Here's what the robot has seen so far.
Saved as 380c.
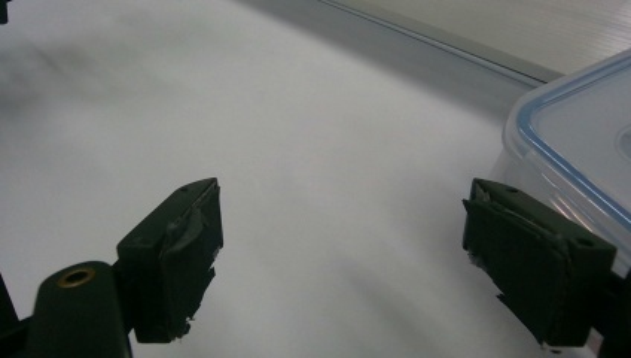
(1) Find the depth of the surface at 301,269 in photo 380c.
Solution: 16.9 cm.
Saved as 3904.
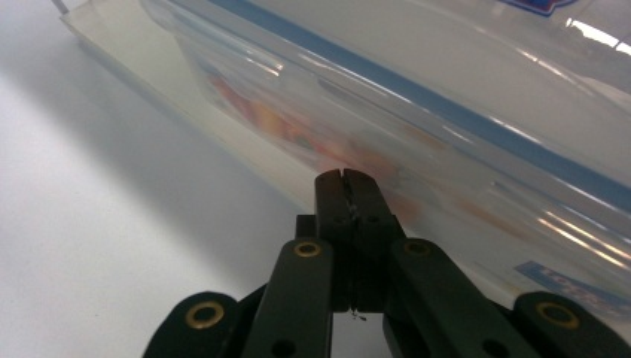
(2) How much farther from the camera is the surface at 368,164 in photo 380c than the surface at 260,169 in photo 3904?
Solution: 4.8 cm.
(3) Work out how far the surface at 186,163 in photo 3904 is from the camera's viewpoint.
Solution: 15.5 cm.
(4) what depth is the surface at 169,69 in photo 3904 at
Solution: 18.1 cm.
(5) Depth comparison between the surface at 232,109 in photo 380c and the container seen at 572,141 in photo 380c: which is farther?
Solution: The surface at 232,109 in photo 380c.
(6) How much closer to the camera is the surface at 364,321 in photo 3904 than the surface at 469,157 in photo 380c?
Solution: 7.1 cm.
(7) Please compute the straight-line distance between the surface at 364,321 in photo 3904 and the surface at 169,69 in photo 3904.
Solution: 16.4 cm.
